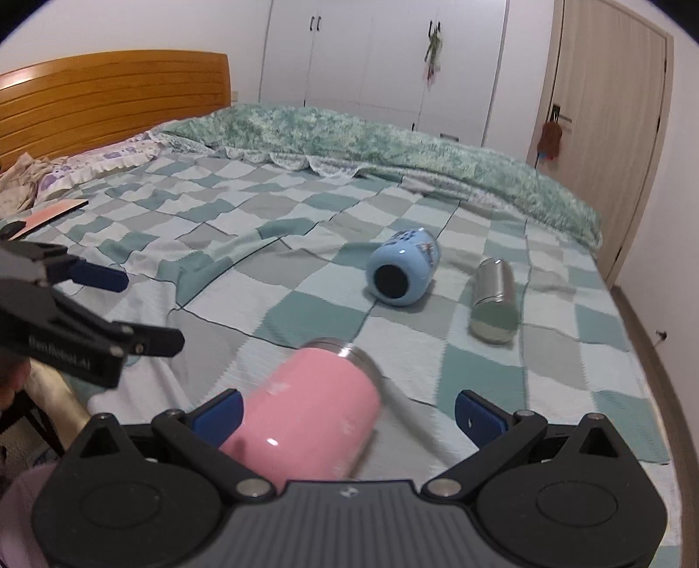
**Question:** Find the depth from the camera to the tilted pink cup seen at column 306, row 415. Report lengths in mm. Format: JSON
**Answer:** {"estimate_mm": 177}

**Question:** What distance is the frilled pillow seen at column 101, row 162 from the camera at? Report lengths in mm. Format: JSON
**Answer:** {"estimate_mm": 803}

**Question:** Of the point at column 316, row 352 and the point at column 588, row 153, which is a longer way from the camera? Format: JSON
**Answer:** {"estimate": "point at column 588, row 153"}

